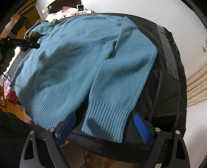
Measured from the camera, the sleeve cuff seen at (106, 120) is 11.1 centimetres away.
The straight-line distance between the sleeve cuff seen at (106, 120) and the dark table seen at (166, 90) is 13.3 centimetres.
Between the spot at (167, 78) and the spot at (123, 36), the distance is 14.1 centimetres.
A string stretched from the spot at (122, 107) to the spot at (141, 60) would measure 9.6 centimetres.
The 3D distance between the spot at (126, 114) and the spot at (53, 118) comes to 12.9 centimetres.
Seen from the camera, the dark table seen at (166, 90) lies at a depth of 12.5 centimetres.
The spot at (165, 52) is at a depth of 16.9 centimetres.
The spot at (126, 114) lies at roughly 10.9 centimetres from the camera.
